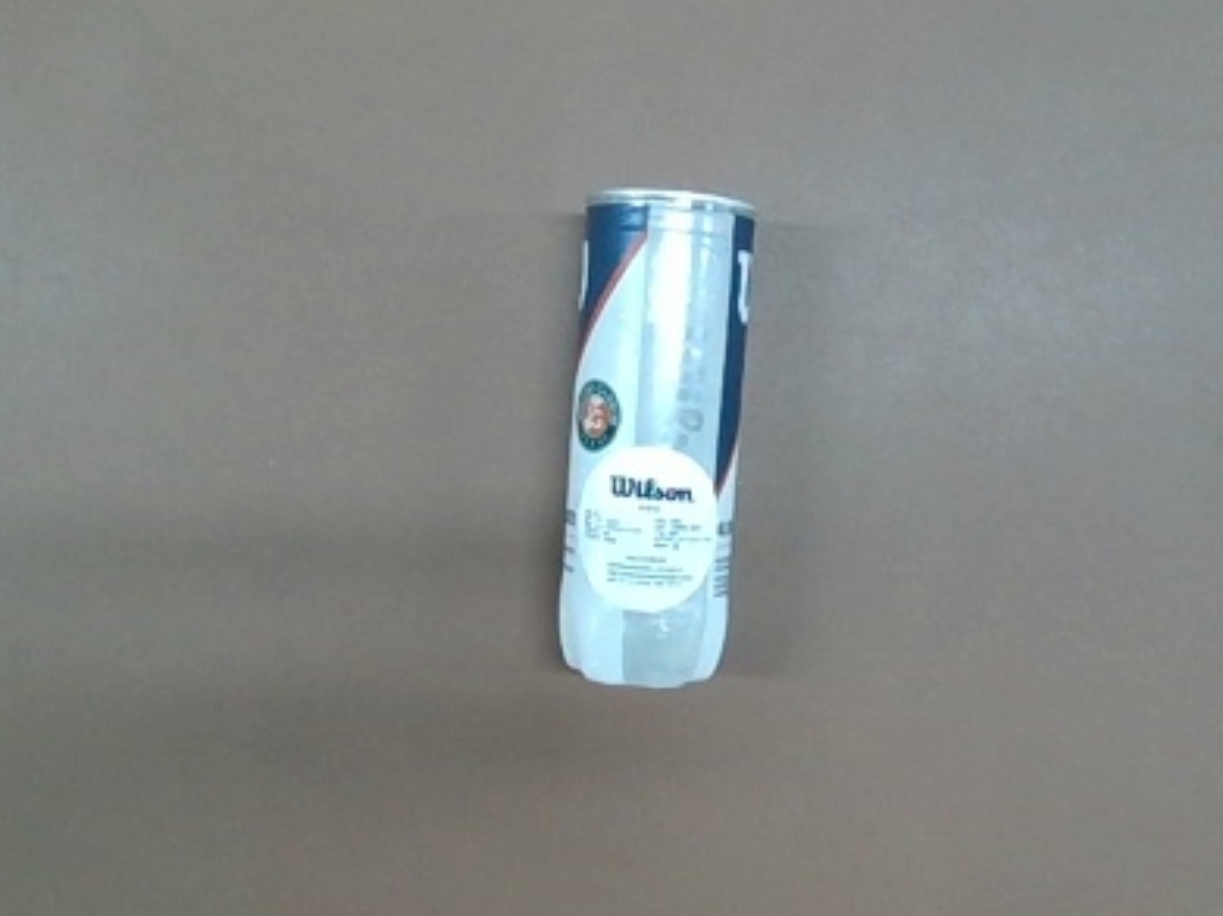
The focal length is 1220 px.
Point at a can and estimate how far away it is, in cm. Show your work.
Pixel: (658, 432)
Opposite edges: (636, 687), (672, 191)
Apparent size = sqrt((672 - 636)^2 + (687 - 191)^2) = 497 px
True size ≈ 20.9 cm
Distance = focal length * true size / apparent size = 1220 * 20.9 / 497 = 51.3 cm
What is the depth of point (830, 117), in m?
0.555
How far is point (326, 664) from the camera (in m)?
0.597
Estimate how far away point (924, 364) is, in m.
0.568
